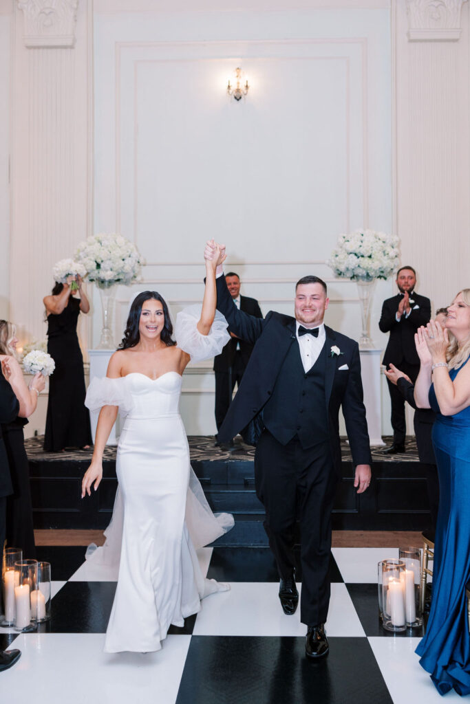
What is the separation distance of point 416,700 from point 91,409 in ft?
6.42

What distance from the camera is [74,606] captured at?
3584 mm

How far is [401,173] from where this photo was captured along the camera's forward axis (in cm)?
763

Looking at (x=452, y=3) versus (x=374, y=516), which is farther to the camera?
(x=452, y=3)

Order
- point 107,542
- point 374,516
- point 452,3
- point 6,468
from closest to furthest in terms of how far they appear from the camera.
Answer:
1. point 6,468
2. point 107,542
3. point 374,516
4. point 452,3

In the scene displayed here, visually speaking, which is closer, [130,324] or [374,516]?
[130,324]

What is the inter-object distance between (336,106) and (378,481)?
480cm

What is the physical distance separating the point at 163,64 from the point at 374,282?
12.7 feet

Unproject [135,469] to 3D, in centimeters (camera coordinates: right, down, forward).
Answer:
(-49, 58, 319)

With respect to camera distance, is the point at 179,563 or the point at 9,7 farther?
the point at 9,7

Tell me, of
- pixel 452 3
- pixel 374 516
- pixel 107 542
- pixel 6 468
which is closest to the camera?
pixel 6 468

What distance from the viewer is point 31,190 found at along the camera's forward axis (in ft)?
25.6

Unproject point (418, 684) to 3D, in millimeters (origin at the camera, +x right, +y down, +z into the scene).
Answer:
(768, 1396, 2711)

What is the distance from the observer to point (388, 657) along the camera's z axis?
2.96m

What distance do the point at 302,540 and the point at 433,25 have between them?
6797 mm

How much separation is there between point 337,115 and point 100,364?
4.24m

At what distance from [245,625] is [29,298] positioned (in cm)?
550

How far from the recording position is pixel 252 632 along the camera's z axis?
3209mm

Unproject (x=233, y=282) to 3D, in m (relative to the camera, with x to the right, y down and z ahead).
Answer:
(-0.01, -0.71, 6.56)

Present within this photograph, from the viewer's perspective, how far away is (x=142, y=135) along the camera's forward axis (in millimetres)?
7840

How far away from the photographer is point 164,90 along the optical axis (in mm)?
7816

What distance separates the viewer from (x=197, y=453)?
5762mm

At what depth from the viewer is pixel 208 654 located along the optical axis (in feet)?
9.77
